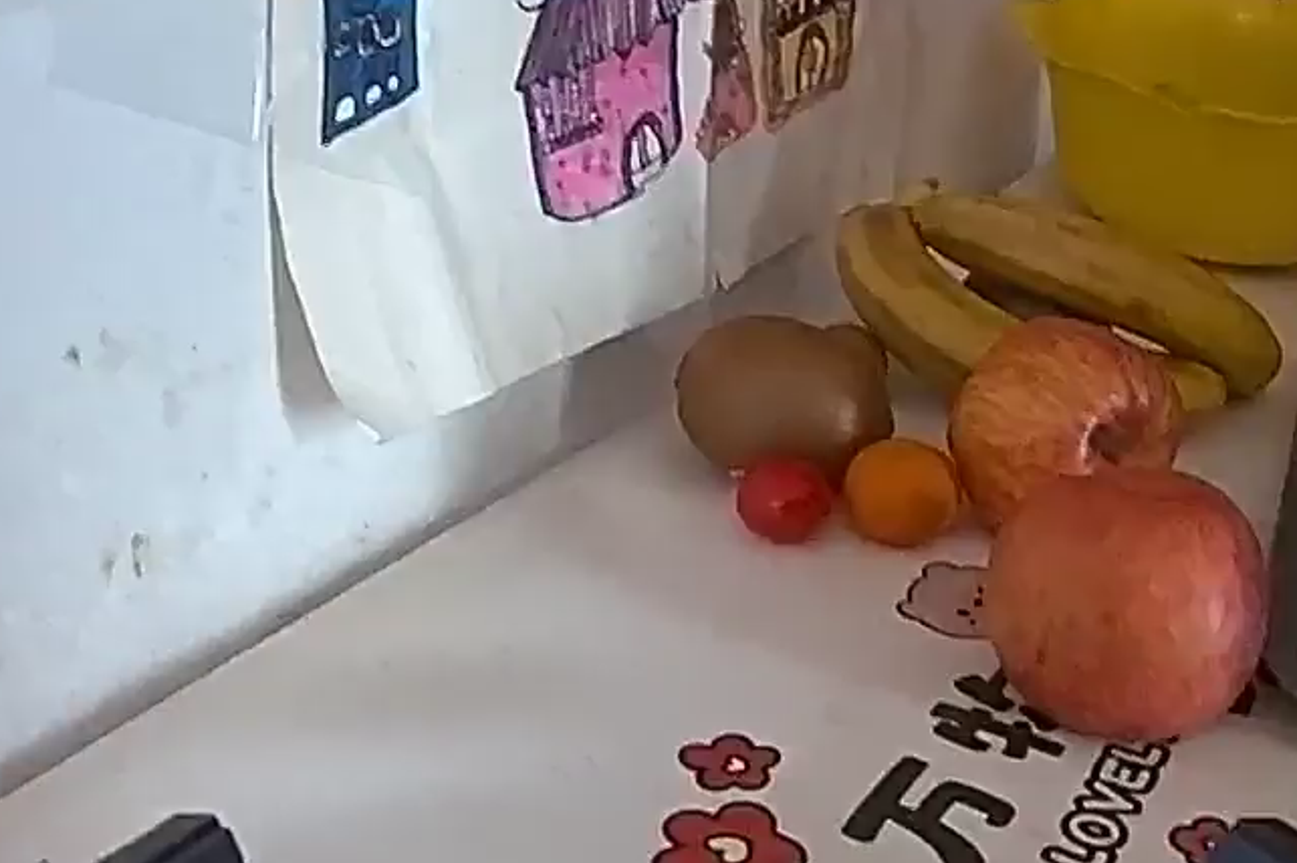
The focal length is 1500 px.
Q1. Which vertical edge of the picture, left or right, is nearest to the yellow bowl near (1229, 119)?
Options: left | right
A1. right

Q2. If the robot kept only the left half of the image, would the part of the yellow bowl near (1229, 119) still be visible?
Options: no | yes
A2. no

